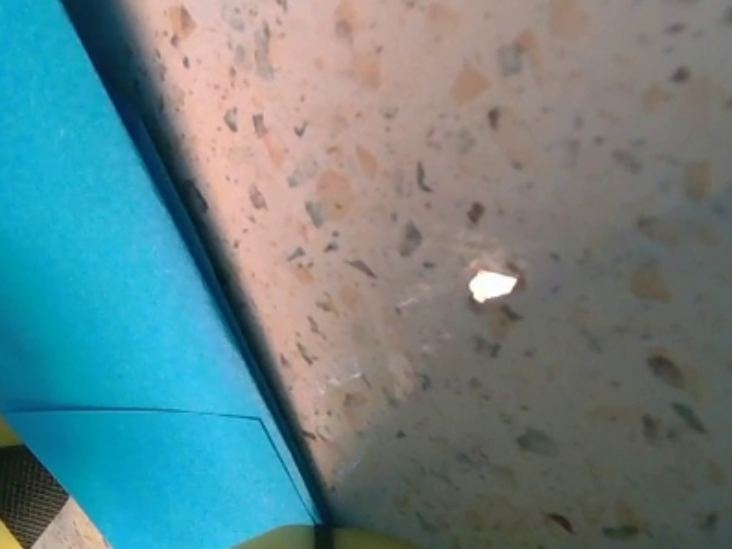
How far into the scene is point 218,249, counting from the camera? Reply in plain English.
Roughly 3.3 inches.

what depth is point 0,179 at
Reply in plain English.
About 4.3 inches.

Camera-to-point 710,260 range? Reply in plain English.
Approximately 1.8 inches.

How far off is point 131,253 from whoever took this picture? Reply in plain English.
Approximately 3.7 inches.

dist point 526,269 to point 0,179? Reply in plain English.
Just about 3.5 inches.

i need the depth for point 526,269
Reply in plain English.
2.2 inches.

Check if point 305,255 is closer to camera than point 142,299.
yes

